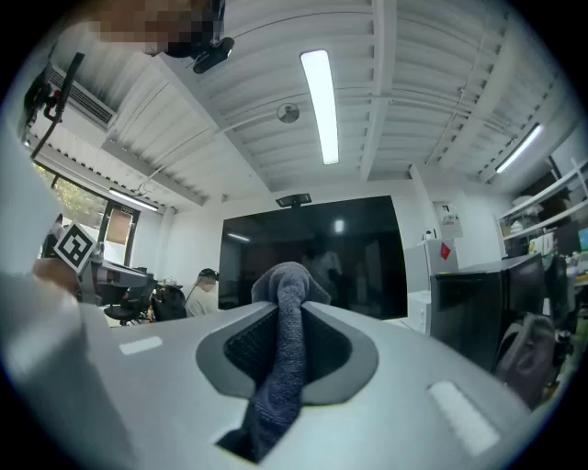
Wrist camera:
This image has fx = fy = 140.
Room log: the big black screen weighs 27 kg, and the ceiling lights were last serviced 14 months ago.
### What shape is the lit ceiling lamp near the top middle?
A long, thin rectangle

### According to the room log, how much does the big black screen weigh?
The big black screen weighs 27 kg.

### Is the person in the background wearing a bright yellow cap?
No, the cap is dark.

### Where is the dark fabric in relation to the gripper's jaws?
The dark fabric is between the gripper's two jaws.

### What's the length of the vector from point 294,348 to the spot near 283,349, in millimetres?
8

